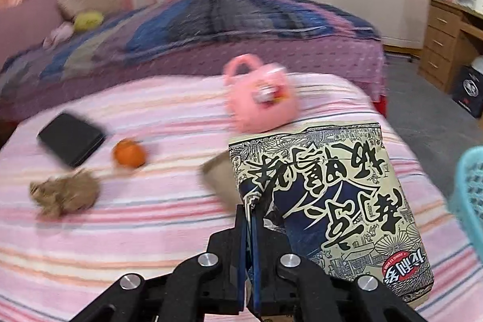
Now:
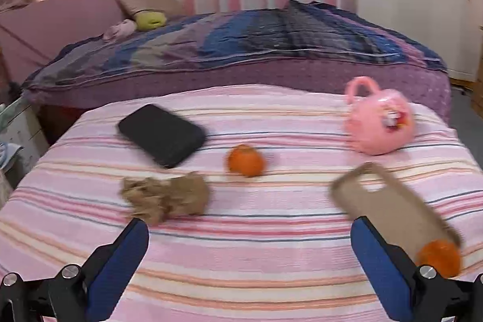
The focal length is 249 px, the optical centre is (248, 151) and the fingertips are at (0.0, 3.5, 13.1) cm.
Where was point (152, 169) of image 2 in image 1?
[62, 170]
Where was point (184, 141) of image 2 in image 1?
[85, 142]
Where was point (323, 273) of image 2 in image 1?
[183, 254]
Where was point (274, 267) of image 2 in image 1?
[142, 249]
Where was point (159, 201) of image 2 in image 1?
[55, 198]
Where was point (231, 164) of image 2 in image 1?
[117, 158]
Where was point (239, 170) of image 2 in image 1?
[124, 162]
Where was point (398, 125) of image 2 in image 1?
[275, 100]
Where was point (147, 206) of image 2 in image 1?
[48, 204]
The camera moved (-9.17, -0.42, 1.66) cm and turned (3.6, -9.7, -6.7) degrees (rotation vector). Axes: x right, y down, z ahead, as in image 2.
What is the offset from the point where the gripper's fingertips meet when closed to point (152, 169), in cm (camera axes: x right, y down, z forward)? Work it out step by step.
In image 1: (62, 170)
Lens distortion: too large to triangulate
Estimated depth ≈ 29.6 cm
Right of the camera ≈ -12.0 cm
Down from the camera ≈ 2.3 cm
Offset = (right, down, depth) − fingertips = (-12.0, 2.3, 29.6) − (0.0, 3.5, 13.1) = (-12.0, -1.2, 16.5) cm
Between the fingers? no
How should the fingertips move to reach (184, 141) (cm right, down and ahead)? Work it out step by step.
In image 1: (85, 142)
Lens distortion: too large to triangulate
Estimated depth ≈ 31.7 cm
Right of the camera ≈ -8.3 cm
Down from the camera ≈ -1.2 cm
Offset = (right, down, depth) − fingertips = (-8.3, -1.2, 31.7) − (0.0, 3.5, 13.1) = (-8.3, -4.7, 18.6) cm
Between the fingers? no
